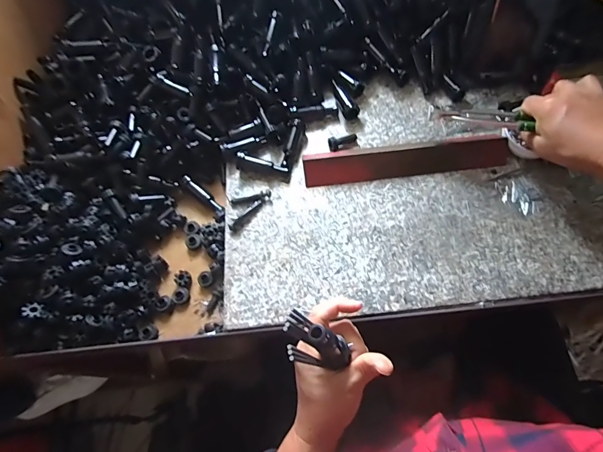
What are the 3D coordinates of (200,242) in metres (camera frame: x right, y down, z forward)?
(-0.123, 0.020, 0.474)

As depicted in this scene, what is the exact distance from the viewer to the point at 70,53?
1.688 ft

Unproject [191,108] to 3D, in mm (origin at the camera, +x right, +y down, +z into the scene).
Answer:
(-140, -152, 496)

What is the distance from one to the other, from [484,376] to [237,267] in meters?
0.373

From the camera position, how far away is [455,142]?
0.465 meters

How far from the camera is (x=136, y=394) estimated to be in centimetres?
113.9

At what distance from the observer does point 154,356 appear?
29.88 inches

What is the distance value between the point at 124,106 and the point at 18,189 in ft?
0.514

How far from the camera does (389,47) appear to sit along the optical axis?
51.8 cm

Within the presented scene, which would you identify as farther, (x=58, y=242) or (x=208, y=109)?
(x=208, y=109)

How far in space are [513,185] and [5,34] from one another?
670 millimetres

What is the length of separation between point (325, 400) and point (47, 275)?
1.077 feet

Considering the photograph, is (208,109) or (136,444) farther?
(136,444)

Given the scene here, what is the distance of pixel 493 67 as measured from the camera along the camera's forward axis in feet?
1.795

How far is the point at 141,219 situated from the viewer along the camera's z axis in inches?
18.54

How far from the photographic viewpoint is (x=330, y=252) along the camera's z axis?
1.434 feet

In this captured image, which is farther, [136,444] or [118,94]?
[136,444]

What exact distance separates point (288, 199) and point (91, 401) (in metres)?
1.120

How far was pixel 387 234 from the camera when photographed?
0.438 metres

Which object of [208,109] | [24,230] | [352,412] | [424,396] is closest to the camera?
[352,412]

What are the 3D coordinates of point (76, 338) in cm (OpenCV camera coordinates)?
(-24.7, 12.4, 43.7)

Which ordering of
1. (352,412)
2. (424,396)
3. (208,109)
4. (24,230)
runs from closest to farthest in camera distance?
(352,412), (24,230), (208,109), (424,396)

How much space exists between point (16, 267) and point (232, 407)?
963 millimetres
